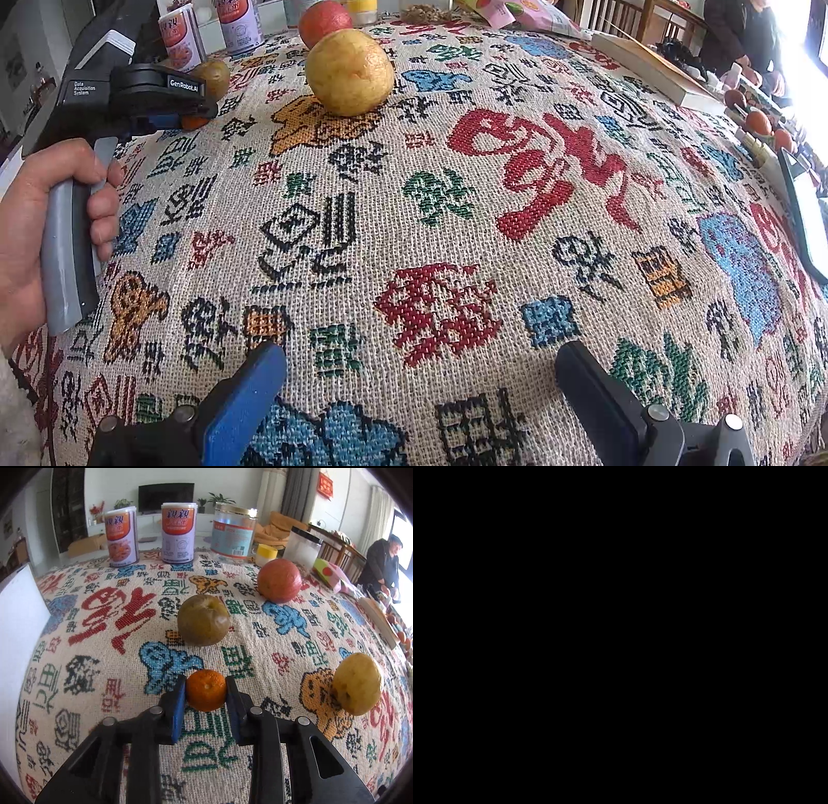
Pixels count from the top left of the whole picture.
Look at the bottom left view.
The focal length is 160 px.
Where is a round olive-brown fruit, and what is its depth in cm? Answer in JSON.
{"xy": [204, 619], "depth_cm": 12.9}
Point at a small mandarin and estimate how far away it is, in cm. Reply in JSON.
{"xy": [205, 693], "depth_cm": 10.1}
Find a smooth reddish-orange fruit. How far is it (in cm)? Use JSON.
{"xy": [279, 581], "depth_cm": 18.4}
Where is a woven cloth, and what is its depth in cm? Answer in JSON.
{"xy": [103, 649], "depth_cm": 14.2}
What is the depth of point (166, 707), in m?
0.081
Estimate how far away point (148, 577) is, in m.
0.237
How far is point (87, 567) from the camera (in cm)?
26.8
